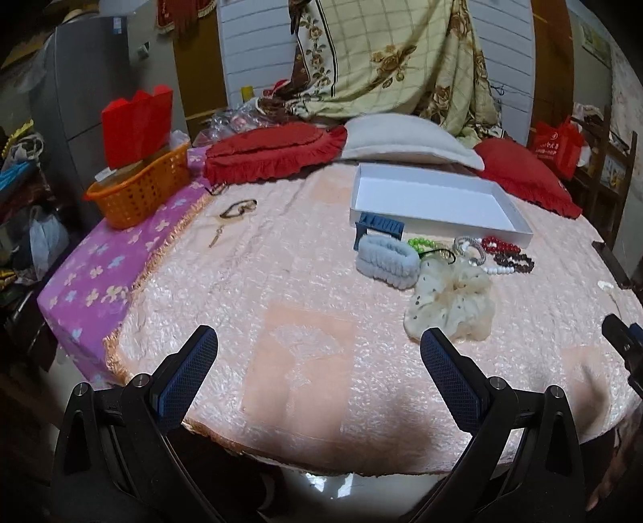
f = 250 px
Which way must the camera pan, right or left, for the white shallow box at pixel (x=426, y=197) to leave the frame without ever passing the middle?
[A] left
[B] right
[A]
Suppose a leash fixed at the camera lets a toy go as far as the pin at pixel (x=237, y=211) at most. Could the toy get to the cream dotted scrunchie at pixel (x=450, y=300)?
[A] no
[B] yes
[B]
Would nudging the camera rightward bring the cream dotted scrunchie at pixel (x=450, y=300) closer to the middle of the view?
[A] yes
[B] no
[A]
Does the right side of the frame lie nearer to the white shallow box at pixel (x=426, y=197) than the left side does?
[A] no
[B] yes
[B]
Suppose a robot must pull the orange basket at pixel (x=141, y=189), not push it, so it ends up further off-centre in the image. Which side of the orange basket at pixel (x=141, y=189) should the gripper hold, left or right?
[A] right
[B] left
[B]
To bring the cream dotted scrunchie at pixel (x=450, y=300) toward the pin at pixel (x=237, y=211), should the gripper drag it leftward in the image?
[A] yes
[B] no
[A]
